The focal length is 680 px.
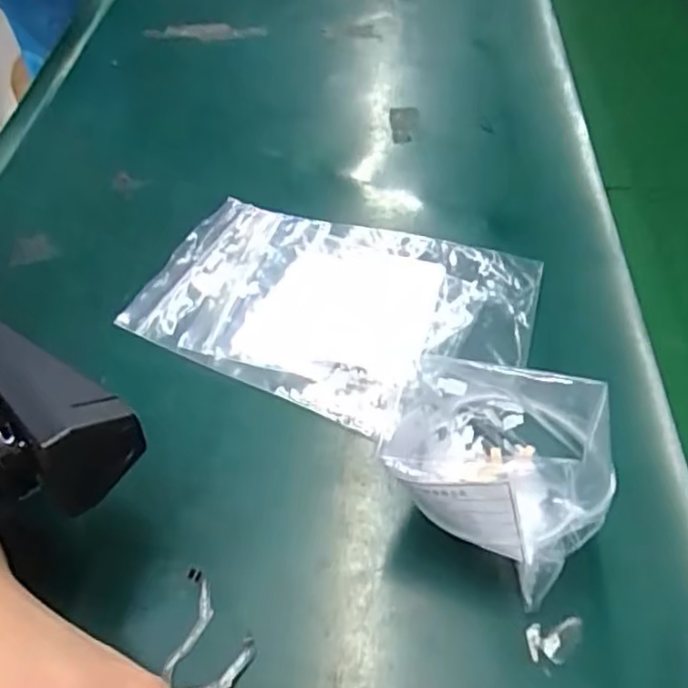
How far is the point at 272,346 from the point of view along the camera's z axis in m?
0.30

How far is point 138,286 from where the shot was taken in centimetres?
33.8

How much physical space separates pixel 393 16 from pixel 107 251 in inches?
11.63

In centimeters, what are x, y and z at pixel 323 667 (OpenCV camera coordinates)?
(-0.7, 10.6, 22.6)

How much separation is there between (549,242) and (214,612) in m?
0.23

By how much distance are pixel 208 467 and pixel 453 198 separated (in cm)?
20.0

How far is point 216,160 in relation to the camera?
404 mm

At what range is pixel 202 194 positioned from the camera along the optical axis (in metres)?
0.38

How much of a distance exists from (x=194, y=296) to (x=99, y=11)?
33.2 centimetres

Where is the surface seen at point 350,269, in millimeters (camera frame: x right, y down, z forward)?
(3, -37, 337)

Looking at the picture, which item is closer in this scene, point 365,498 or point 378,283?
point 365,498

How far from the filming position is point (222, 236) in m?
0.35

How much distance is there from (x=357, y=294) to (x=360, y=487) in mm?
99

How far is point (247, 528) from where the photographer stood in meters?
0.26

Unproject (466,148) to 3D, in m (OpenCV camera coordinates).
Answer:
(0.072, -0.116, 0.398)

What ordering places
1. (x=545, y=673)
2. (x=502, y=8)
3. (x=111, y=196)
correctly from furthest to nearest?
(x=502, y=8) → (x=111, y=196) → (x=545, y=673)

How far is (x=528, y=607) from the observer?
0.764ft

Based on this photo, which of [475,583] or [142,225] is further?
[142,225]

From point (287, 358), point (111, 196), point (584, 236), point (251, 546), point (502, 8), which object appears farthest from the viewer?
point (502, 8)

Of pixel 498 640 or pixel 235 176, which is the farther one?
pixel 235 176

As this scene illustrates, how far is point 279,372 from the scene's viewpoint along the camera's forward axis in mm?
297

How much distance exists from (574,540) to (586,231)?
7.08 inches

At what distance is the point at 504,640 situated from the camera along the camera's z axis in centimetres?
22.9
